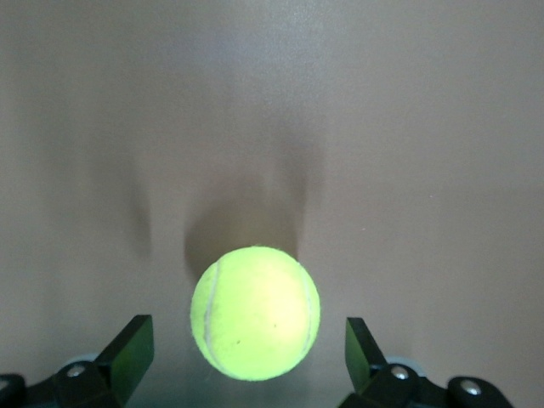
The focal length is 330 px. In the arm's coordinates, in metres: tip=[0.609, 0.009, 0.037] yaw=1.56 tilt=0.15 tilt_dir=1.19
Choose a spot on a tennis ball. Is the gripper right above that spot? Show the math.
Tennis ball: pixel (256, 299)
Spot straight below the gripper: (252, 325)
Gap right in the picture: about 0.001 m
Gap up in the picture: about 0.023 m
Picture right, in the arm's axes = (cos(yaw), sin(yaw)) = (cos(1.56), sin(1.56)) = (0.011, 1.000)
Picture up, in the arm's axes = (-sin(yaw), cos(yaw)) = (-1.000, 0.011)
Move = gap right * picture right + gap up * picture up = 0.001 * (0.011, 1.000) + 0.023 * (-1.000, 0.011) = (-0.023, 0.001) m
Goal = tip + move = (0.609, 0.009) + (-0.023, 0.001) = (0.586, 0.010) m
Distance to move = sqrt((-0.023)^2 + 0.001^2) = 0.023 m
Lined up (within 0.02 m)? 0.023 >= 0.02, so no
